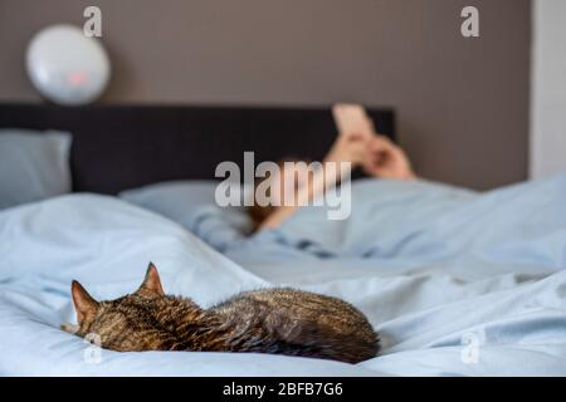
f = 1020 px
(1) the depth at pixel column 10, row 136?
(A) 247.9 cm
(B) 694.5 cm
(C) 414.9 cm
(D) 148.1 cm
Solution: (A) 247.9 cm
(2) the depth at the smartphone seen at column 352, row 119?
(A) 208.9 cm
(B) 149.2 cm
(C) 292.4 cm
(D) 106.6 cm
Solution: (C) 292.4 cm
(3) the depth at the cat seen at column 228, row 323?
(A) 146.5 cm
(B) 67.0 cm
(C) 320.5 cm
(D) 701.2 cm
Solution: (A) 146.5 cm
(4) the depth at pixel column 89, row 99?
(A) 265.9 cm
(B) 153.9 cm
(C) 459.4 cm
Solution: (A) 265.9 cm
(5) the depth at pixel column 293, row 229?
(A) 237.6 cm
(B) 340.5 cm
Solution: (A) 237.6 cm
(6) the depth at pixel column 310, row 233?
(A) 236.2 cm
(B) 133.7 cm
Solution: (A) 236.2 cm
